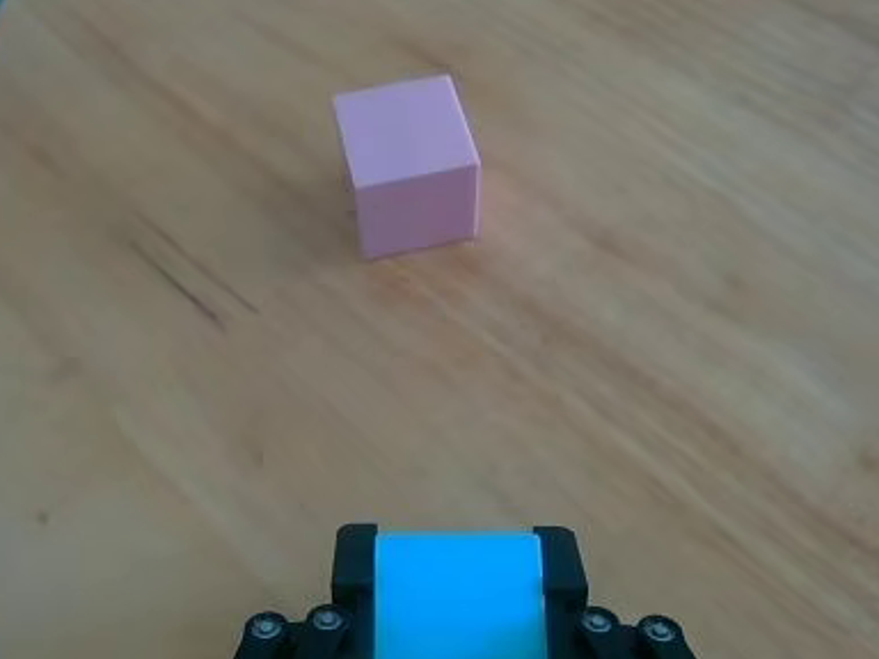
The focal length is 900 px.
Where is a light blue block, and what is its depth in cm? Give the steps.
Location: (458, 596)
Endpoints: (376, 628), (543, 628)
Size in the image = 543 - 376 = 167 px
Physical size: about 2.7 cm
Depth = focal length * physical size / size in the image = 900 * 2.7 / 167 = 14.6 cm
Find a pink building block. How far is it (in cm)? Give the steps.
Location: (413, 154)
Endpoints: (397, 82), (428, 247)
Size in the image = sqrt((428 - 397)^2 + (247 - 82)^2) = 168 px
Physical size: about 4.1 cm
Depth = focal length * physical size / size in the image = 900 * 4.1 / 168 = 22.0 cm
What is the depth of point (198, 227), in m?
0.241
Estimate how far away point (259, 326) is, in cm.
22.5
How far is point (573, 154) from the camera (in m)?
0.247
